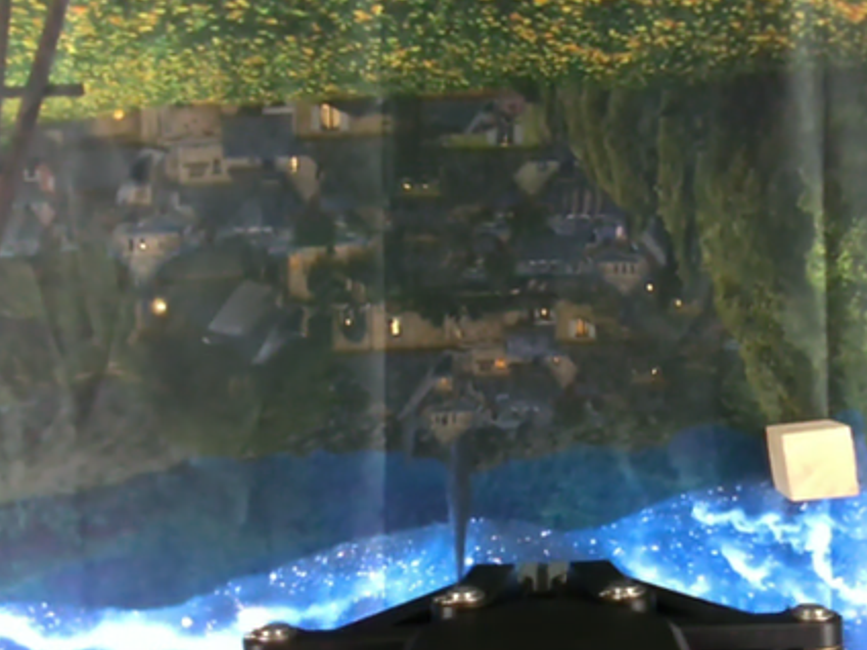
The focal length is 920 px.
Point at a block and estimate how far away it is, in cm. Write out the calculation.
Position in the image: (812, 444)
Edges: (772, 465), (853, 456)
Span in pixels = √((853 − 772)² + (465 − 456)²) = 81 px
Real span ≈ 3.4 cm
Distance from the camera = focal length × real span / span in pixels = 920 × 3.4 / 81 = 38.6 cm
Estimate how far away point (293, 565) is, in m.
0.424
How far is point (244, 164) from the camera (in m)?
0.419
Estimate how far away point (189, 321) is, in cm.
42.1
